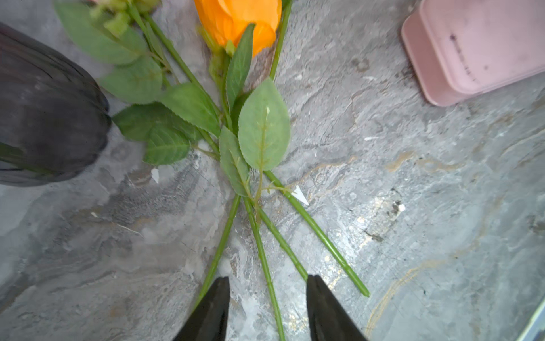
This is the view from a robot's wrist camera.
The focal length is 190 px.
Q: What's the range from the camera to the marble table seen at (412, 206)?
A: Around 174mm
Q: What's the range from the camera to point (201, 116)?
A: Around 155mm
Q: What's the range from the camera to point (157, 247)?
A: Around 168mm
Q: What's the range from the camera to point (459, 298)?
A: Around 169mm
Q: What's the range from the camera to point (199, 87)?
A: Around 173mm
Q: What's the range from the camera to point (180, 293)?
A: Around 166mm
